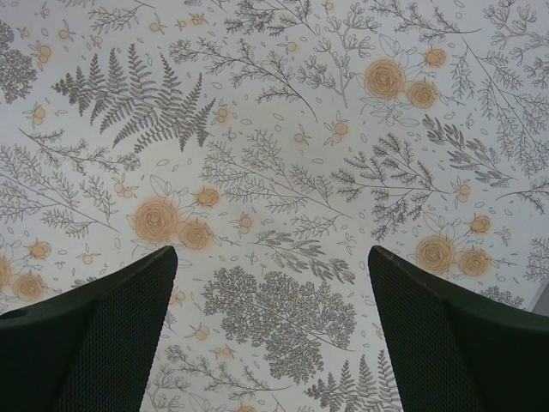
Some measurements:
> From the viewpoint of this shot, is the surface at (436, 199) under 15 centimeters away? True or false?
false
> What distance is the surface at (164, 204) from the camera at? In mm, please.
330 millimeters
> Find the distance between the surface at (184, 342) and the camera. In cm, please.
33 centimeters
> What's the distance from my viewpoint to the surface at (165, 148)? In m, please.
0.33 meters
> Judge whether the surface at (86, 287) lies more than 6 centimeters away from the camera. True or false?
true
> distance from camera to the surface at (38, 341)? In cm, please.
6 centimeters
